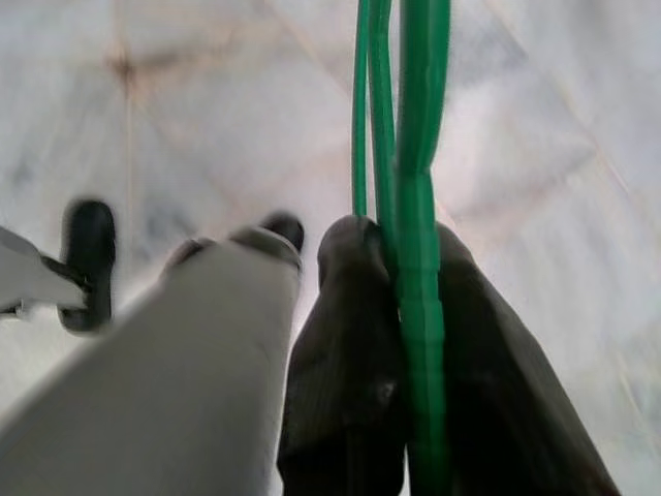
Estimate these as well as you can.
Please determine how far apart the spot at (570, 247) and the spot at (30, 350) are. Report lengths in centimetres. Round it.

83

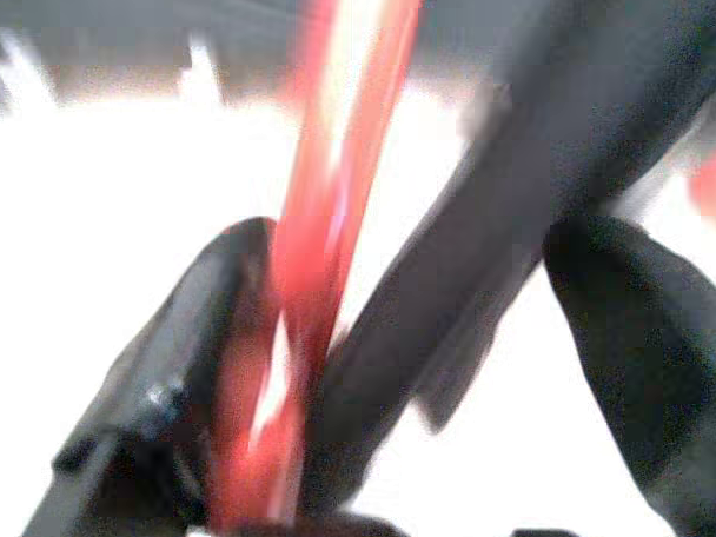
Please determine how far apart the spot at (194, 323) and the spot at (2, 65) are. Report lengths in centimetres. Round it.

114

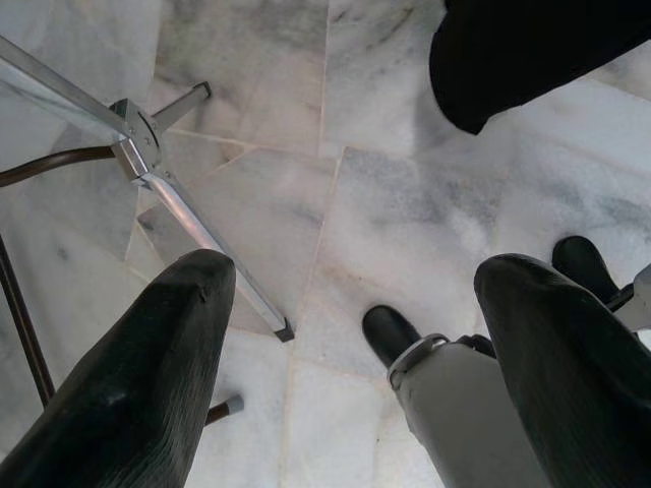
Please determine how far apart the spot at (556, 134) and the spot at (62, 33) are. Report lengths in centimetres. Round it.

89

